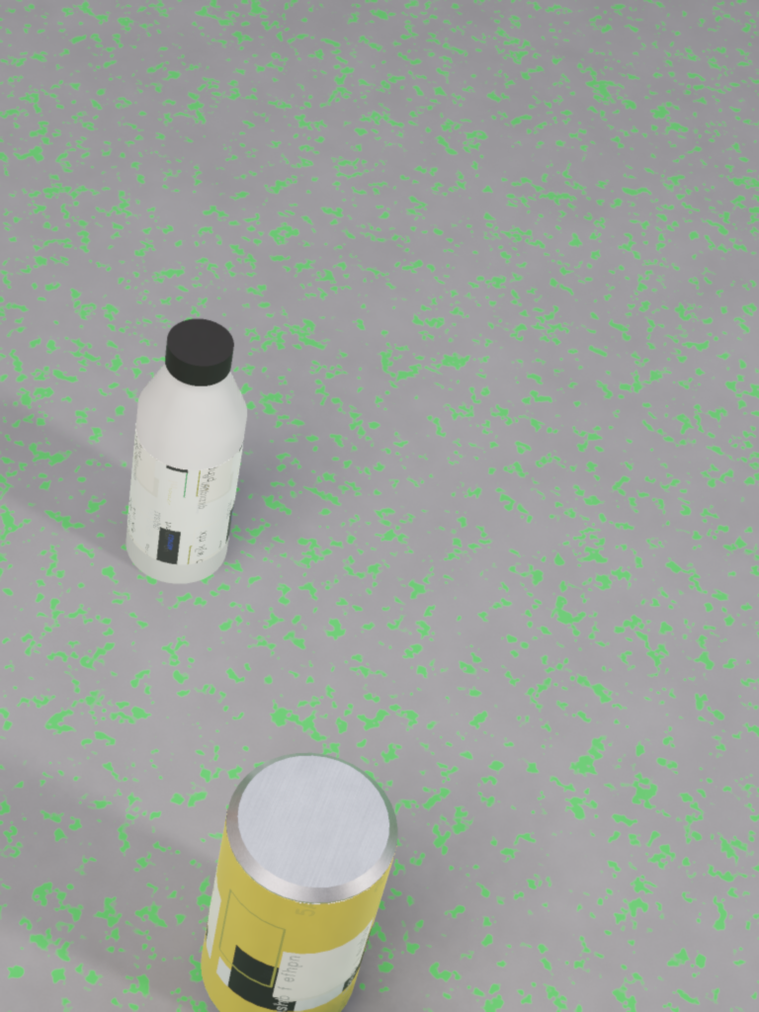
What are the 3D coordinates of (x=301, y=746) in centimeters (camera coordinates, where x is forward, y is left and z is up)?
(90.7, 3.6, -11.2)

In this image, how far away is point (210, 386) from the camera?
873 mm

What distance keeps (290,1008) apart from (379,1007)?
56 mm

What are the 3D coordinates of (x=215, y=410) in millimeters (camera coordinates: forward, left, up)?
(880, 74, 43)

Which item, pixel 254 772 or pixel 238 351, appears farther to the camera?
pixel 238 351

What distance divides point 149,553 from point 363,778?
0.233m

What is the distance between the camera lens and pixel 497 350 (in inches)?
43.38

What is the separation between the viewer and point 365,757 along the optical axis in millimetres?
909

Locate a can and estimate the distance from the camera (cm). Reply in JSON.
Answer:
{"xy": [296, 885], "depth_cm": 72.1}

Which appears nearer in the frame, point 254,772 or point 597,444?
point 254,772

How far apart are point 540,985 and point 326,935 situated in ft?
0.470

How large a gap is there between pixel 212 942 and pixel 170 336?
266mm

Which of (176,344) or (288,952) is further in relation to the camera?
(176,344)

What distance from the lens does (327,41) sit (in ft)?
4.157

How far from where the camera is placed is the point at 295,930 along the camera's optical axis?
2.419ft

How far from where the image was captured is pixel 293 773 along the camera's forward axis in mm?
752

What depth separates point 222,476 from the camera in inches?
35.77

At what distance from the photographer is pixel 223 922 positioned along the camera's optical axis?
0.765 metres
